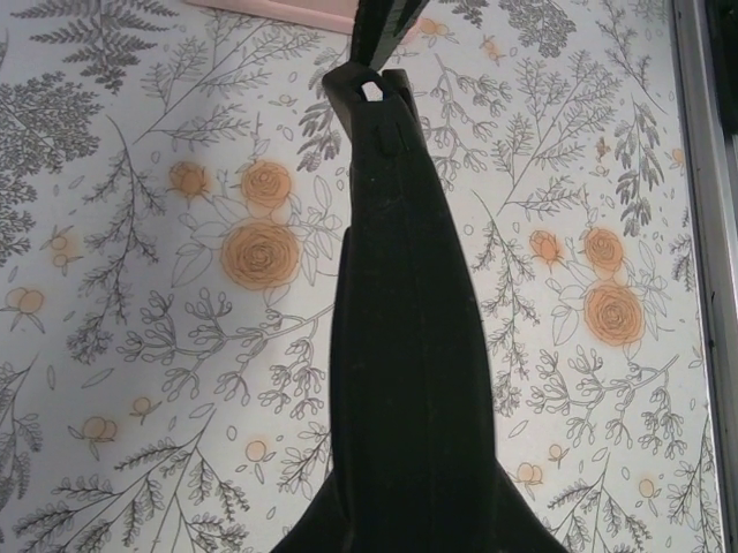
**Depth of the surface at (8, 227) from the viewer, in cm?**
~24.9 cm

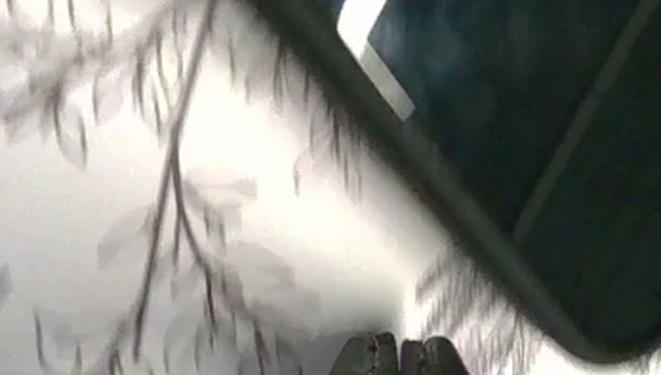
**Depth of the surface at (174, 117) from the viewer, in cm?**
~7.7 cm

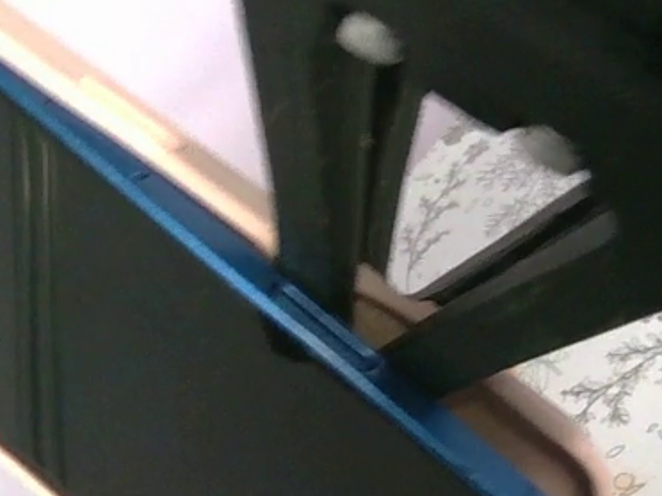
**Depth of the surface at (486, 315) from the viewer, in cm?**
~9.3 cm

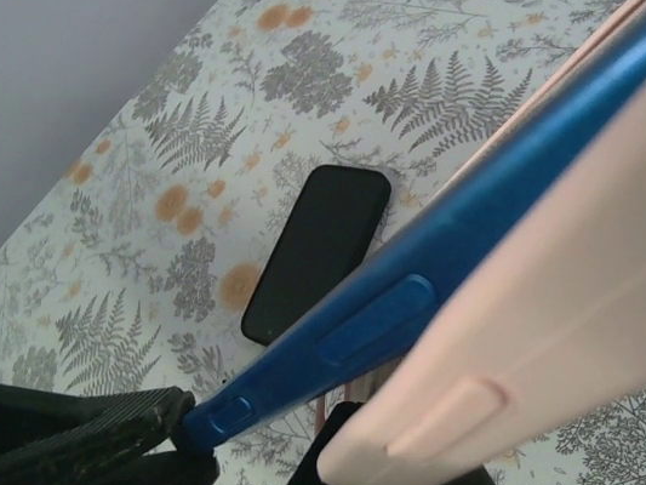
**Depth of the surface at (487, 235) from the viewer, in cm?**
~5.9 cm

